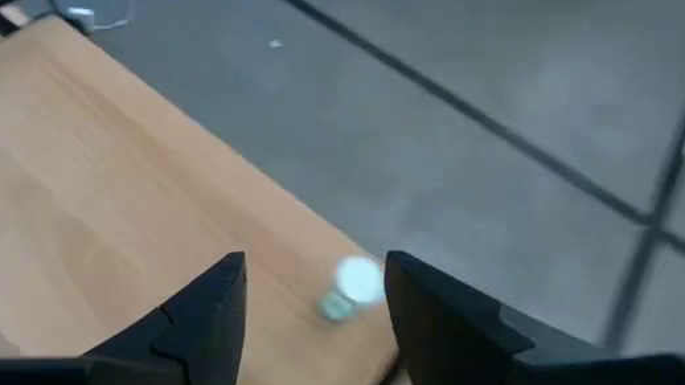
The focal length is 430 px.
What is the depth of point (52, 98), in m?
0.341
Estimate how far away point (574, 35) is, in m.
2.075
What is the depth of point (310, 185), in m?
1.493
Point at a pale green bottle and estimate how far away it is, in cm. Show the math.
Position in the image: (351, 285)
Edges: (338, 263), (360, 309)
Span in the image = sqrt((360 - 338)^2 + (309 - 263)^2) = 51 px
Actual span: about 2.7 cm
Distance from the camera = focal length * actual span / span in the image = 430 * 2.7 / 51 = 22.8 cm
